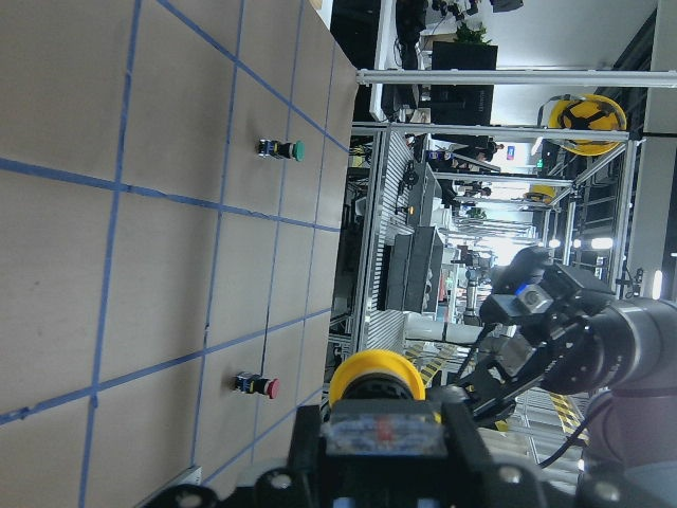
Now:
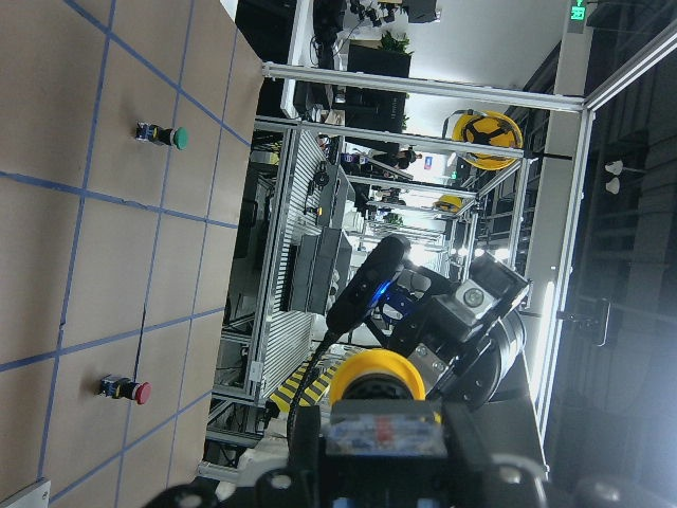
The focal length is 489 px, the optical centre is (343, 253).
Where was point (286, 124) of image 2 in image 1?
[376, 127]
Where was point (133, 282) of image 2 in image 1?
[259, 286]
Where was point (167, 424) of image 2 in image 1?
[287, 419]
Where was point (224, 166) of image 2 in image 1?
[328, 173]
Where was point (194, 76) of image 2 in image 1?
[301, 91]
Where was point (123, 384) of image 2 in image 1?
[256, 380]
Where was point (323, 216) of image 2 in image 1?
[413, 215]
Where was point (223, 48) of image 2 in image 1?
[324, 61]
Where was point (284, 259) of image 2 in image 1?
[379, 260]
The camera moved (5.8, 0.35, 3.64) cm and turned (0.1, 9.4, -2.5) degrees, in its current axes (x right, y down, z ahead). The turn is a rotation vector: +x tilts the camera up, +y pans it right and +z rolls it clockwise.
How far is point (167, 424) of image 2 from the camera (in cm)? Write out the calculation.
Match in image 1: (287, 419)
Lens distortion: small
Without the rotation = (287, 419) rotated by (-0.1, -9.4, 2.5) degrees = (196, 421)
Parallax in x = 196 - 167 = 29 px
Pixels from centre = 196 - 343 = -147 px
Depth = (focal length * move right - pixels from centre * move ahead) / parallax = (489 * 5.8 - (-147) * 3.64) / 29 = (2836.2 - (-535.08)) / 29 = 3371.28 / 29 = 116.3 cm
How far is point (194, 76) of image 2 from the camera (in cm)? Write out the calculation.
Match in image 1: (301, 91)
Lens distortion: small
Without the rotation = (301, 91) rotated by (-0.1, -9.4, 2.5) degrees = (226, 84)
Parallax in x = 226 - 194 = 32 px
Pixels from centre = 226 - 343 = -117 px
Depth = (focal length * move right - pixels from centre * move ahead) / parallax = (489 * 5.8 - (-117) * 3.64) / 32 = (2836.2 - (-425.88)) / 32 = 3262.08 / 32 = 101.9 cm
